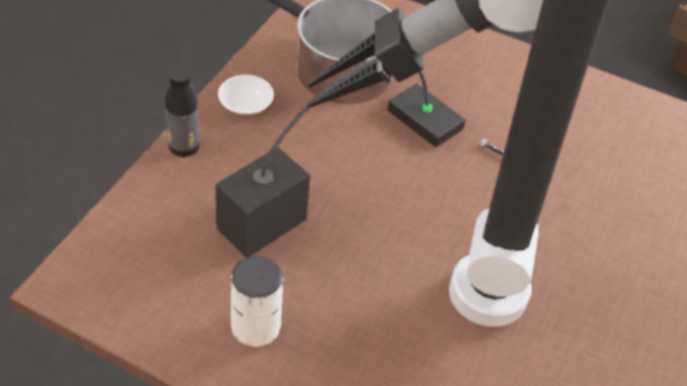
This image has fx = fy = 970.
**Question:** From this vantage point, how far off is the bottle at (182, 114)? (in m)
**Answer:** 1.44 m

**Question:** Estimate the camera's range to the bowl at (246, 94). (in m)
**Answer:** 1.61 m

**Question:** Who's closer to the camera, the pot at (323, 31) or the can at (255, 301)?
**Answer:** The can

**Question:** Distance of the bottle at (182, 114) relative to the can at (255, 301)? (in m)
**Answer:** 0.37 m

